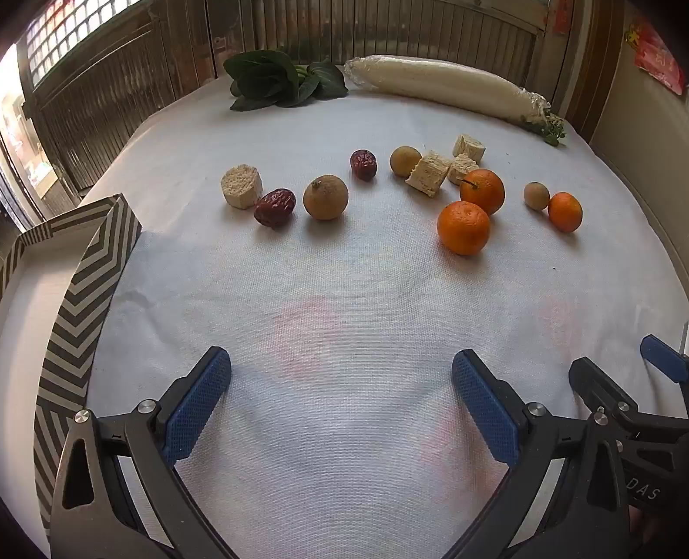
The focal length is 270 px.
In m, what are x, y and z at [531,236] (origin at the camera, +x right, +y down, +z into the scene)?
(0.136, -0.031, 0.159)

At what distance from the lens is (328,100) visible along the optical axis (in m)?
0.29

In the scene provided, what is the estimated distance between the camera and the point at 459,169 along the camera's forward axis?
0.586 ft

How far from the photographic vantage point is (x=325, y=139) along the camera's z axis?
0.22m

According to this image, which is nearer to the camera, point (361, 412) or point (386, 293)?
point (361, 412)

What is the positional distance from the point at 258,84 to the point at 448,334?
37.5 centimetres

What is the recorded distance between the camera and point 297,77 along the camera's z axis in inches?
10.42

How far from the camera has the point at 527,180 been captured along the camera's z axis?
0.20 meters

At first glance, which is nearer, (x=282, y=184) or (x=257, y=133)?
(x=282, y=184)

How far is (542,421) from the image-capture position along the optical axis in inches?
2.20

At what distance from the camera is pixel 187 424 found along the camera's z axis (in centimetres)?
6.7

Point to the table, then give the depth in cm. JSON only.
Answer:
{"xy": [344, 292], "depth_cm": 13.1}

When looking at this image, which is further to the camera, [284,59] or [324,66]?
[324,66]

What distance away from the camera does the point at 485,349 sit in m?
0.11

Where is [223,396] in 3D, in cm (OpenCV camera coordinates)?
(-5.2, 5.1, 9.9)

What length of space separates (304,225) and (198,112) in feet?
1.09

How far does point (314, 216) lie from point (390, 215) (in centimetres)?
4.8

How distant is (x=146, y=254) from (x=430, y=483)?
204 millimetres
